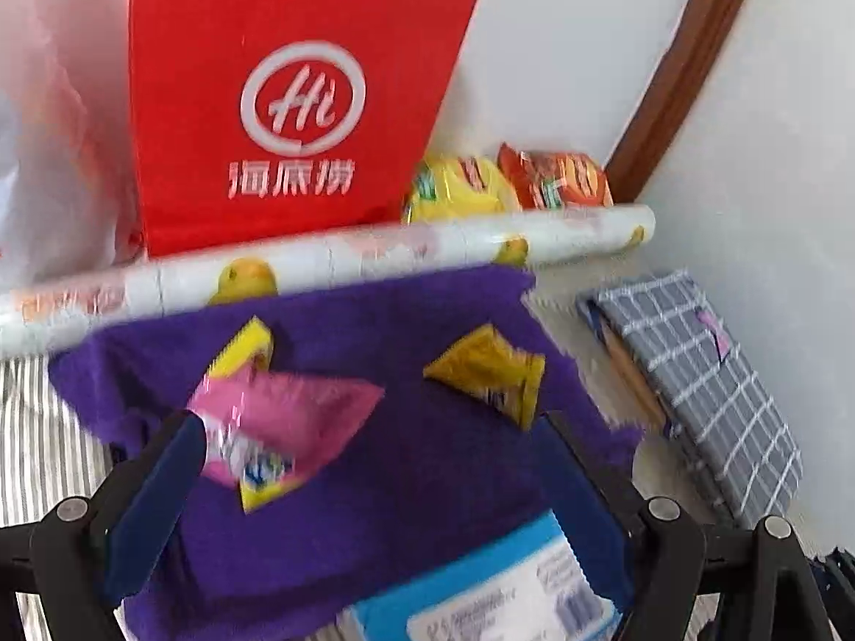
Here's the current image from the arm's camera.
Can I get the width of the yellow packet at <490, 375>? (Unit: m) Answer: Best guess: 0.048 m.
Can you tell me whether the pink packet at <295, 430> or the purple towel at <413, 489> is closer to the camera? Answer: The pink packet is closer.
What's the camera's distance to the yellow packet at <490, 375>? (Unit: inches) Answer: Depth: 12.1 in.
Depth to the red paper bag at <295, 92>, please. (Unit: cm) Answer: Close to 27.0 cm.
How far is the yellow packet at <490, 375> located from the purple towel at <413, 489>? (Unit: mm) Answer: I'd say 96 mm.
